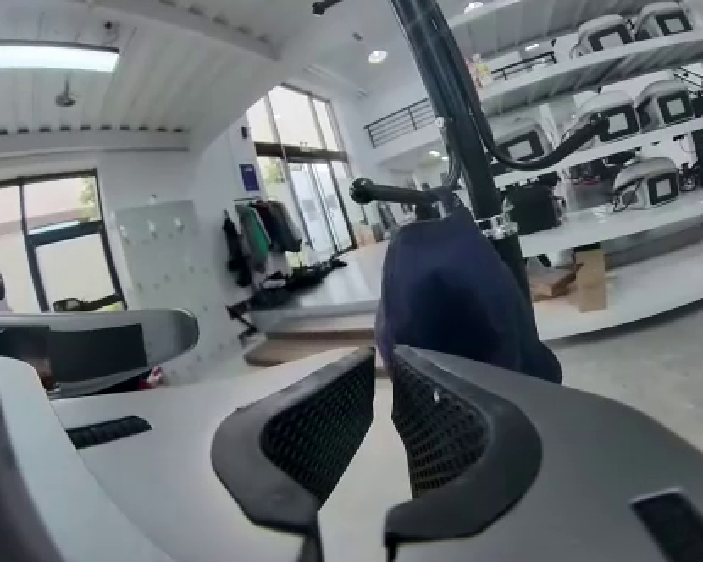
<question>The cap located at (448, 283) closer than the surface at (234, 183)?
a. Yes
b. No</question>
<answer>a</answer>
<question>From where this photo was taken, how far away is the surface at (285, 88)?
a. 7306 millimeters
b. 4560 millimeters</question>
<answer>b</answer>
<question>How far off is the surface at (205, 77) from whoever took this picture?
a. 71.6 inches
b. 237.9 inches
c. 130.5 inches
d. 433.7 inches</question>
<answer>a</answer>
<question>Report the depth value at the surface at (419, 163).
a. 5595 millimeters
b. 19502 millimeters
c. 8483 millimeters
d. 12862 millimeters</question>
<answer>a</answer>
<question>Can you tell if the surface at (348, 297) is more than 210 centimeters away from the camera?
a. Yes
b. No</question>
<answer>a</answer>
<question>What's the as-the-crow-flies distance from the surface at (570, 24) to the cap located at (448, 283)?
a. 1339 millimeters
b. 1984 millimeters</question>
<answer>b</answer>
